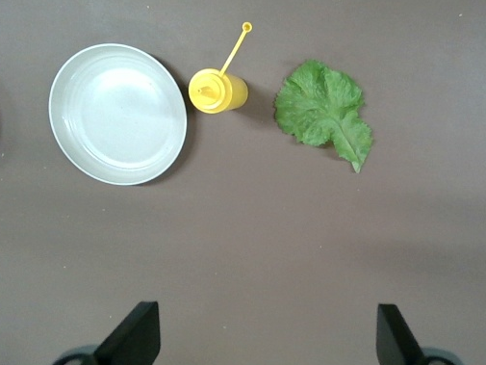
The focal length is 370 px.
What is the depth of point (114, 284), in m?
0.61
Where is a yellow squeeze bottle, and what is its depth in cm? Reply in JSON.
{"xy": [217, 91], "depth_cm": 38.8}
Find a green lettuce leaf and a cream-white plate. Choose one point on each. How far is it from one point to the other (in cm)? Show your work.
Green lettuce leaf: at (322, 114), depth ≈ 52.3 cm
Cream-white plate: at (116, 114), depth ≈ 54.2 cm
Difference across the image ≈ 30.0 cm
Depth difference = 54.2 - 52.3 = 1.9 cm
Straight-line distance = √(difference across the image² + depth difference²) = √(30.0² + 1.9²) = 30.1 cm
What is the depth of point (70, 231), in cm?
58.9
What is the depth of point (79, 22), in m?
0.52
